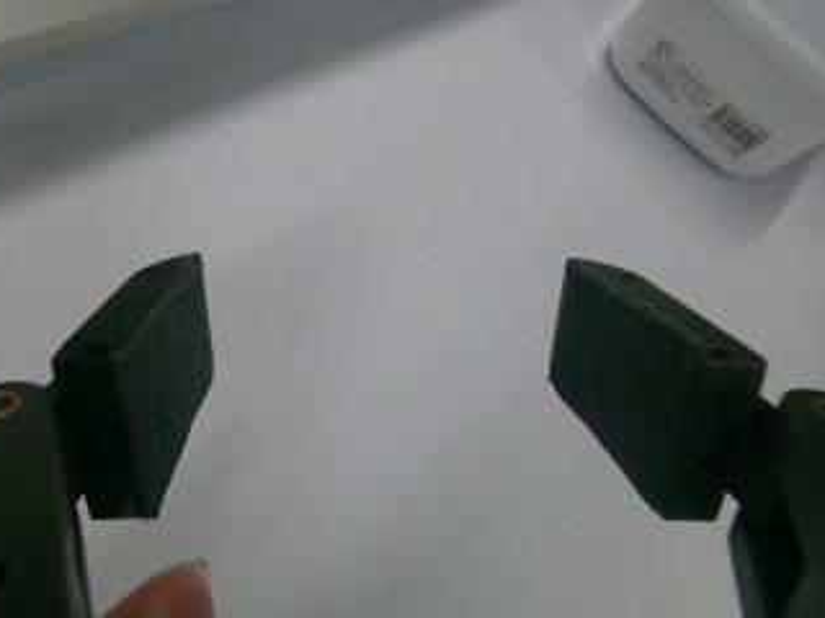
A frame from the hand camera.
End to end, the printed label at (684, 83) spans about 7 cm.
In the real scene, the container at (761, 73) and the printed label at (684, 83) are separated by 3 cm, point to point.
